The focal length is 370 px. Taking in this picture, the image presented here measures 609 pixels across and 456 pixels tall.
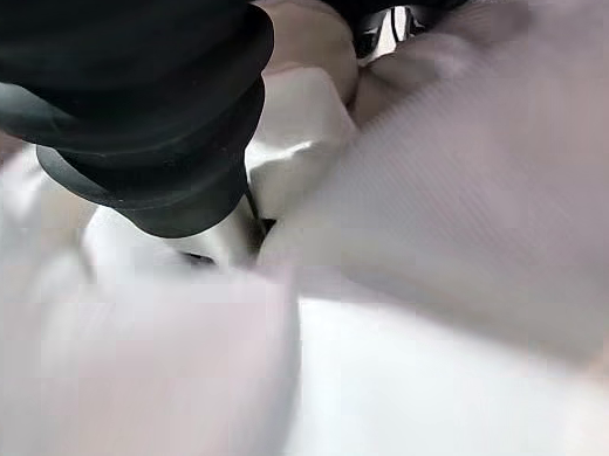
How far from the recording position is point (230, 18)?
0.060 m

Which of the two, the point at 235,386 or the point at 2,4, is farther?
the point at 235,386

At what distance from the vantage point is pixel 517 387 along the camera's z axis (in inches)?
3.51

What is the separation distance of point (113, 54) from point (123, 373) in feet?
0.296

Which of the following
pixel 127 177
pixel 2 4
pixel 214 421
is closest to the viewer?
pixel 2 4

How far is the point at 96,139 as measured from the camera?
0.063 m

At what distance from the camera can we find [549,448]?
84mm

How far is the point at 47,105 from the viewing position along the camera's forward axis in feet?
0.194

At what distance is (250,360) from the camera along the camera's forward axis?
9.7 cm

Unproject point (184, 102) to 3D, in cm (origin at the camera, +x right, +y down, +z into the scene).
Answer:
(-2.1, -2.2, 6.3)

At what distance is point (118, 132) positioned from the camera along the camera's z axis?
0.204ft

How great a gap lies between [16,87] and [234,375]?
0.260ft

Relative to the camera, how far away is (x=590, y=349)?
3.64 inches

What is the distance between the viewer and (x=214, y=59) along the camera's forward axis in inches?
2.47

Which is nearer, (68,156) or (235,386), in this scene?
(68,156)

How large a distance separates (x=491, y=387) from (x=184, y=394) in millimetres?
78

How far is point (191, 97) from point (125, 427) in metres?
0.094

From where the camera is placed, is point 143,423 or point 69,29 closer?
point 69,29

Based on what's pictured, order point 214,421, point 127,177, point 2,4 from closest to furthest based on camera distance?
1. point 2,4
2. point 127,177
3. point 214,421

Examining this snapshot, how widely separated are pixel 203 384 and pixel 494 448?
2.83 inches

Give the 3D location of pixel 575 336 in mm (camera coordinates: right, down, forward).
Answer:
(65, 26, 93)

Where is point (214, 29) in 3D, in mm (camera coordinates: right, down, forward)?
(-14, -32, 59)
